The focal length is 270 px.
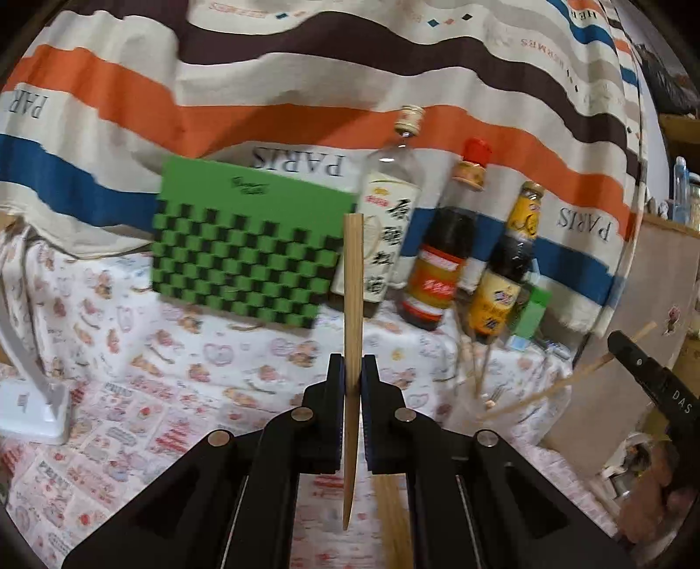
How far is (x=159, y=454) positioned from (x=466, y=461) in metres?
0.285

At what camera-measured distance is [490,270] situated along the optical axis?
34.1 cm

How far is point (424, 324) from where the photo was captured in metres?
0.338

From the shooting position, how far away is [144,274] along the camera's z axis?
0.236 metres

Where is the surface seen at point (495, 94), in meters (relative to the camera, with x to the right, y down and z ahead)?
(0.219, -0.292, 0.272)

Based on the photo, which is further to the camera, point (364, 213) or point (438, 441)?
point (364, 213)

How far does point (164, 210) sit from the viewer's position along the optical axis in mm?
191

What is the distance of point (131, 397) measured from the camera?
0.233 metres

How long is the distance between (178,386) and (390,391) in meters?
0.315

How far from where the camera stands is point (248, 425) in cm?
28.0

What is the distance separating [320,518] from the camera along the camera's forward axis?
0.191 meters

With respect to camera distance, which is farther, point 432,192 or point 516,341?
point 516,341

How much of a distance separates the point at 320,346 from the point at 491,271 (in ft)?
0.832

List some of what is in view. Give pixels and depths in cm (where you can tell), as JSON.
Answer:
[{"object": "cartoon-print cloth", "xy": [184, 376], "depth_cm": 27.9}, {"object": "wooden chopstick", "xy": [352, 307], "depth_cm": 10.4}, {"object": "striped blanket", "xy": [306, 88], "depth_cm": 23.4}, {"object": "yellow-label bottle", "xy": [507, 271], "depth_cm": 32.2}, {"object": "green checkered box", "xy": [245, 263], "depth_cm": 22.3}, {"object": "clear plastic cup", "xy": [469, 410]}]

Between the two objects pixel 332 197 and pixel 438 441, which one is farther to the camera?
pixel 332 197

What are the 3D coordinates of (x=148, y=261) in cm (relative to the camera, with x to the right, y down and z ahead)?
(-24.5, -3.7, 26.1)

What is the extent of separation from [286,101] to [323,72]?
0.177 ft

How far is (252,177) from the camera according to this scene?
19.5 centimetres
